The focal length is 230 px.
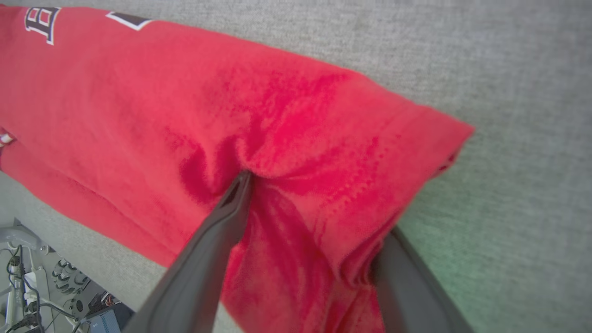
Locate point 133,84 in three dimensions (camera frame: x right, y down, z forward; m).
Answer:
(-0.079, -0.039, 0.109)

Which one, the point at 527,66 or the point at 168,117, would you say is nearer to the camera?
the point at 527,66

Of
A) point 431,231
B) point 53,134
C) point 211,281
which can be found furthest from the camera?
point 53,134

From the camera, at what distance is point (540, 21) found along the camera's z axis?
72 millimetres

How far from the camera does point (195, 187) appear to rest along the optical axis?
4.12 inches

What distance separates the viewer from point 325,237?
85mm

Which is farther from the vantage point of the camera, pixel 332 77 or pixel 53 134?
pixel 53 134

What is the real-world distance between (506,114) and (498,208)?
3.3 centimetres

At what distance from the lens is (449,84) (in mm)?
80

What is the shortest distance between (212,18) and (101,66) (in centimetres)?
6.6

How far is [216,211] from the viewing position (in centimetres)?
8.0

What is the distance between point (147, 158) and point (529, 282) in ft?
0.543

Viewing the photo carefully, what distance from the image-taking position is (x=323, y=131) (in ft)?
0.278

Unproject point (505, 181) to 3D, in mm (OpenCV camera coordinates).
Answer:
(74, 6, 76)

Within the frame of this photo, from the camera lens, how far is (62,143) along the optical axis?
0.446 feet

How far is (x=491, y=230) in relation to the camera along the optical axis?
0.257ft

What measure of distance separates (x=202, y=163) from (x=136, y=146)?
3.7 centimetres

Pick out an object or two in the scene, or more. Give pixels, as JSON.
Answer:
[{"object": "power strip", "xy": [29, 294]}]
